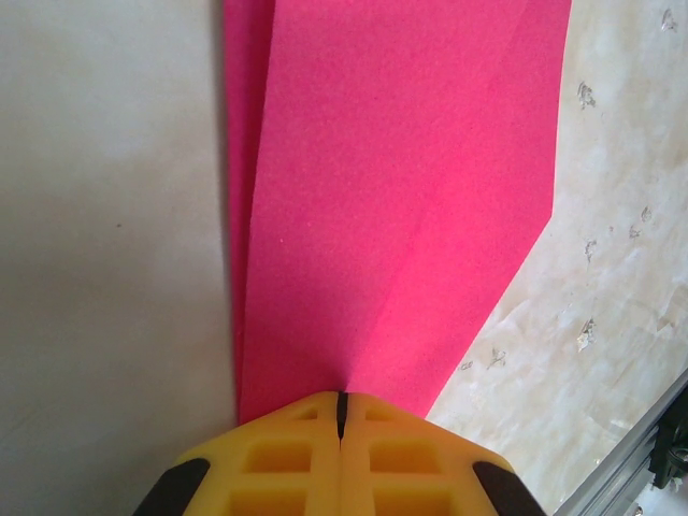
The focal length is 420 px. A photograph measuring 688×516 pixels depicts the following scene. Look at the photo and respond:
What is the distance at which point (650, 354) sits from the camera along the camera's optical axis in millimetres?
233

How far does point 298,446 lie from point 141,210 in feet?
0.149

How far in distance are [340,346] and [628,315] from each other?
17.2 cm

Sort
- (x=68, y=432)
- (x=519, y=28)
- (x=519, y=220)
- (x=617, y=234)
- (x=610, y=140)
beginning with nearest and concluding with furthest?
(x=68, y=432)
(x=519, y=28)
(x=519, y=220)
(x=610, y=140)
(x=617, y=234)

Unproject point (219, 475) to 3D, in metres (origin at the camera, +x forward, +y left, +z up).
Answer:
(0.059, 0.017, -0.030)

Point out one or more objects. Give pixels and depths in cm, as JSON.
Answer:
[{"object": "paper plane", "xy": [398, 192], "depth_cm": 8.4}]

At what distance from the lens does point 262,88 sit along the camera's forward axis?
0.063 m

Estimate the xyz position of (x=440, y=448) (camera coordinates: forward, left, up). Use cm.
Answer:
(6.7, -1.7, -3.0)

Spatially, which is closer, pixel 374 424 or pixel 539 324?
pixel 374 424

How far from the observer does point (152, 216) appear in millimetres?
62

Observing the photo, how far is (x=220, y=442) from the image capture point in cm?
6.9

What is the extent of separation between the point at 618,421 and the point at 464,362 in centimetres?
17.4

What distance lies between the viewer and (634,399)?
23.8 cm

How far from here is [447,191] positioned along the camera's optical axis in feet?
0.306

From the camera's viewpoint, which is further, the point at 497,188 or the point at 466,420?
the point at 466,420

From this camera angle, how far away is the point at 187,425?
0.074m

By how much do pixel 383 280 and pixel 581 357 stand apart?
0.130 m

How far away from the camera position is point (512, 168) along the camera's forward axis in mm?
106
